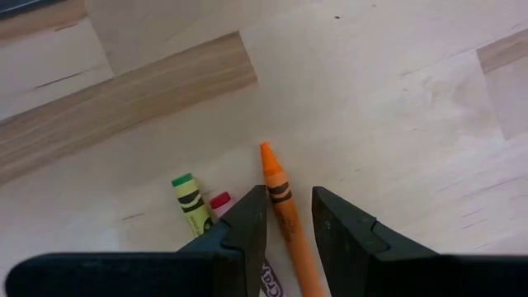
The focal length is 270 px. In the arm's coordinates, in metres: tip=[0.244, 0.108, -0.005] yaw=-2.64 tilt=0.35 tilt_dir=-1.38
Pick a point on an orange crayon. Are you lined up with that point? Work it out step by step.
Orange crayon: at (280, 198)
Spot straight below the gripper: (291, 197)
Error right in the picture ≈ -0.004 m
Error up in the picture ≈ 0.000 m
Picture right, in the arm's axes = (cos(yaw), sin(yaw)) = (cos(-2.64), sin(-2.64)) = (-0.877, -0.481)
Picture up, in the arm's axes = (-sin(yaw), cos(yaw)) = (0.481, -0.877)
Move = error right * picture right + error up * picture up = -0.004 * (-0.877, -0.481) + 0.000 * (0.481, -0.877) = (0.004, 0.002) m
New position = tip + move = (0.244, 0.108) + (0.004, 0.002) = (0.248, 0.110) m
Length of the move = sqrt(0.004^2 + 0.002^2) = 0.004 m
Lined up (within 0.02 m)? 0.004 < 0.02, so yes
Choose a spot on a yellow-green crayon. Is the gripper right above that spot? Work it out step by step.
Yellow-green crayon: at (190, 202)
Spot straight below the gripper: (291, 197)
Error right in the picture ≈ -0.040 m
Error up in the picture ≈ -0.001 m
Picture right, in the arm's axes = (cos(yaw), sin(yaw)) = (cos(-2.64), sin(-2.64)) = (-0.877, -0.481)
Picture up, in the arm's axes = (-sin(yaw), cos(yaw)) = (0.481, -0.877)
Move = error right * picture right + error up * picture up = -0.040 * (-0.877, -0.481) + (-0.001) * (0.481, -0.877) = (0.035, 0.020) m
New position = tip + move = (0.244, 0.108) + (0.035, 0.020) = (0.279, 0.128) m
Length of the move = sqrt(0.035^2 + 0.020^2) = 0.040 m
Lined up (within 0.02 m)? 0.040 >= 0.02, so no
